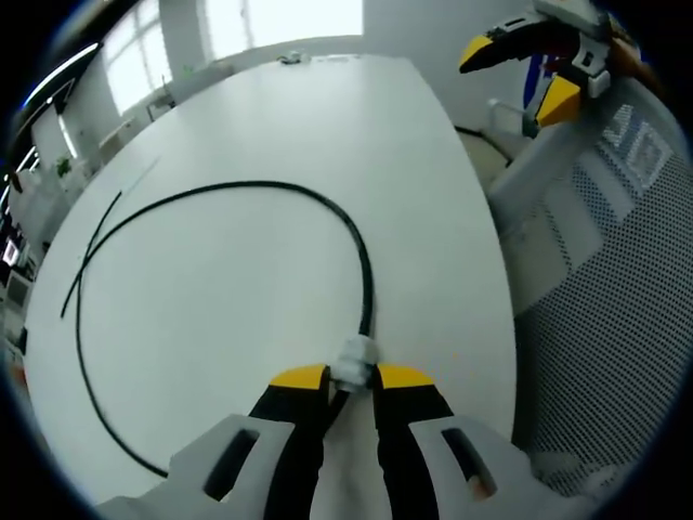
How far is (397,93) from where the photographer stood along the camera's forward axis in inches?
17.40

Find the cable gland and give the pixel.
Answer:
(354,361)

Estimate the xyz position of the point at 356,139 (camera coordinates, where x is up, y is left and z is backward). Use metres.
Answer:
(0.170, -0.009, -0.285)

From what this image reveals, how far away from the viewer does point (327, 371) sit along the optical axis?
111mm

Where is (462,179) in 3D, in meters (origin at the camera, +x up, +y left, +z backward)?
(0.098, -0.133, -0.236)

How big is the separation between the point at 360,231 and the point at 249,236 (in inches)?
3.88

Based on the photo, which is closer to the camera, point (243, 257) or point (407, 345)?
point (407, 345)

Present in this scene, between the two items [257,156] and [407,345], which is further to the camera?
[257,156]

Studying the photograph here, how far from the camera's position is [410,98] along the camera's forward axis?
0.42m

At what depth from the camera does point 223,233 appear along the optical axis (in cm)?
19.4

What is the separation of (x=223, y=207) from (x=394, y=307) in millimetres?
199

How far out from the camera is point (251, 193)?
22.5 centimetres

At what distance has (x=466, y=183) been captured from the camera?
0.23 m

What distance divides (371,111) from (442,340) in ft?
1.30

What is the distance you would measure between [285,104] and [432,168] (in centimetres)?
37.3

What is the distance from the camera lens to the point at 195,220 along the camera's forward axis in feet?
0.68

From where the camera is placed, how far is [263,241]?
18.8 cm

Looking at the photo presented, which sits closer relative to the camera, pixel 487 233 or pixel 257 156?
pixel 487 233
